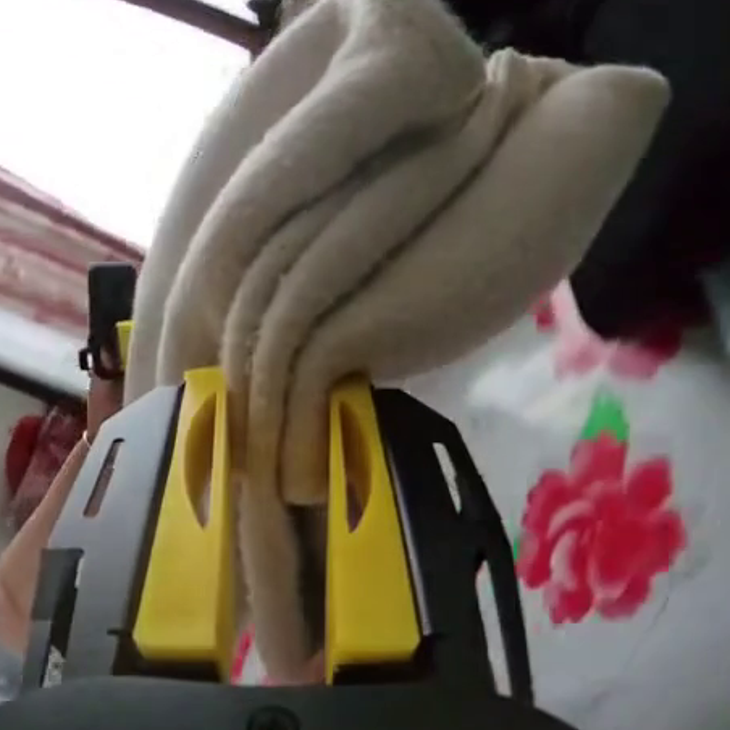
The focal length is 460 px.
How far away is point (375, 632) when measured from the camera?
2.42 inches

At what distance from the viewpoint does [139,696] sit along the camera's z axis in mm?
42

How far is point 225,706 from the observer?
1.70 inches

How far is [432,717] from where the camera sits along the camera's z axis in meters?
0.046

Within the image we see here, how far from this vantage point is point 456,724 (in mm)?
46

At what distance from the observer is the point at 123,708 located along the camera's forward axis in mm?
40

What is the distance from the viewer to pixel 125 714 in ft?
0.129

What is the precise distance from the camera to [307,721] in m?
0.044

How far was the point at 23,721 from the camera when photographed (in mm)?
34
